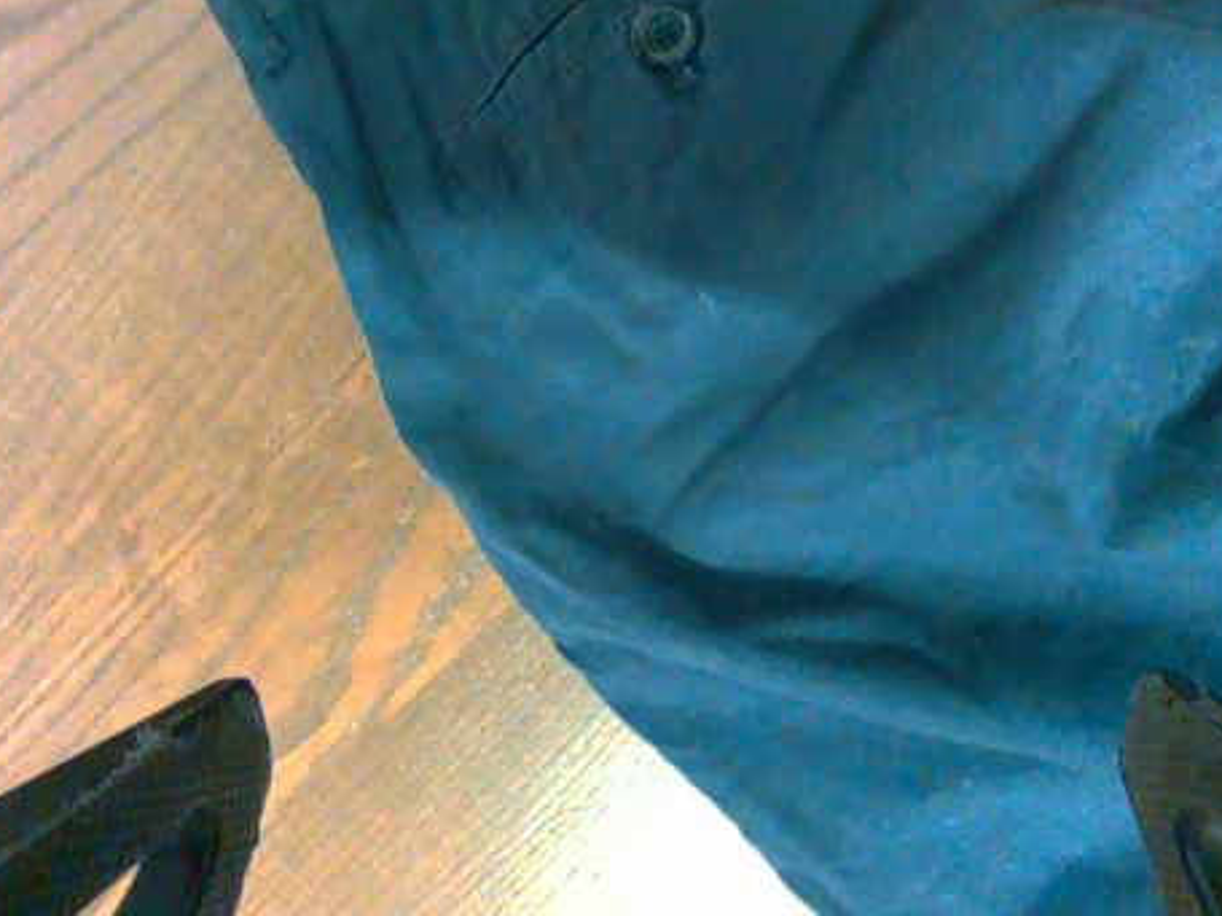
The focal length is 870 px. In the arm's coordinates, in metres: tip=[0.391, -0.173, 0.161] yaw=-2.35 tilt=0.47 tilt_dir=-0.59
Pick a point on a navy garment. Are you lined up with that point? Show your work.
Navy garment: at (954, 286)
Going straight down, the gripper lands at: (733, 588)
Error right in the picture: about 0.047 m
Error up in the picture: about 0.068 m
Picture right, in the arm's axes = (cos(yaw), sin(yaw)) = (cos(-2.35), sin(-2.35)) = (-0.703, -0.711)
Picture up, in the arm's axes = (-sin(yaw), cos(yaw)) = (0.711, -0.703)
Move = error right * picture right + error up * picture up = 0.047 * (-0.703, -0.711) + 0.068 * (0.711, -0.703) = (0.015, -0.081) m
Goal = tip + move = (0.391, -0.173) + (0.015, -0.081) = (0.406, -0.254) m
Distance to move = sqrt(0.015^2 + (-0.081)^2) = 0.082 m
Lined up (within 0.02 m)? 0.082 >= 0.02, so no
